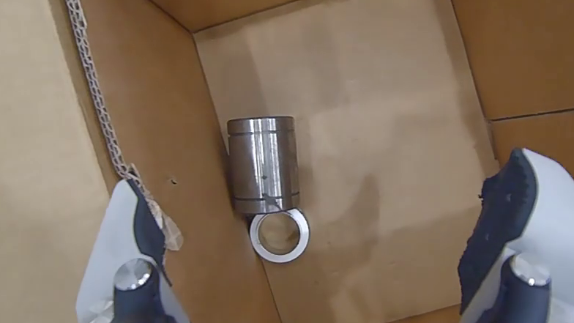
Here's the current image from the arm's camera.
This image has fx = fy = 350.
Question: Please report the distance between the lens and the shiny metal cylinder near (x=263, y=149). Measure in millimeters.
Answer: 252 mm

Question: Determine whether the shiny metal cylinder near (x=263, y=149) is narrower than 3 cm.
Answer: no

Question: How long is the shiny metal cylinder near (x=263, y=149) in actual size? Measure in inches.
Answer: 2.7 in

